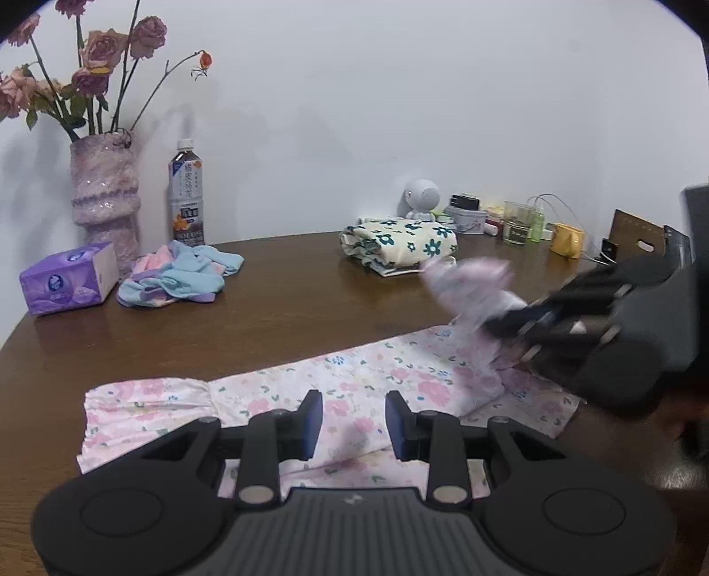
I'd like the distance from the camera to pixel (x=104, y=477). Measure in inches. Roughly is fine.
That's 2 inches.

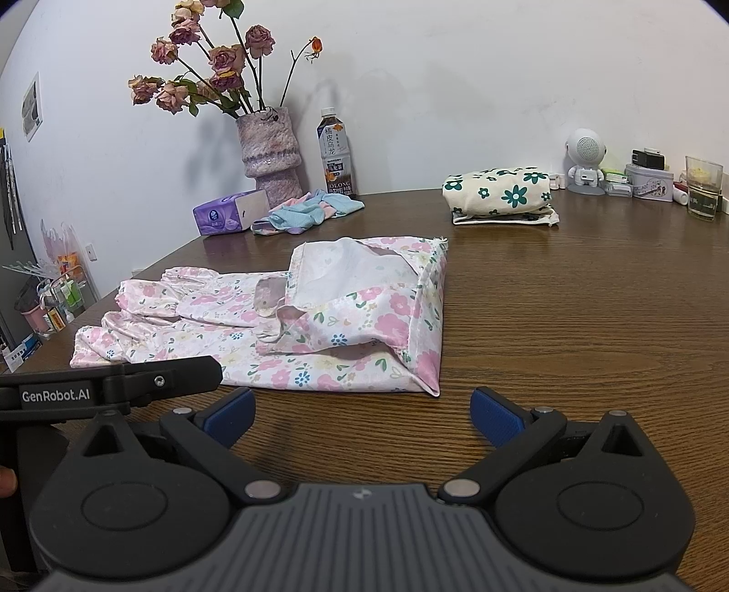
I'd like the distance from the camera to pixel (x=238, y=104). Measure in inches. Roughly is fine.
That's 25 inches.

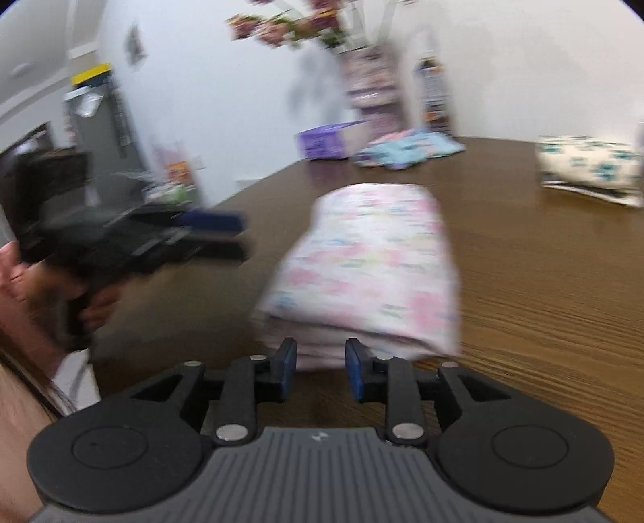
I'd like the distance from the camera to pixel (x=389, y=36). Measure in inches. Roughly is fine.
That's 23 inches.

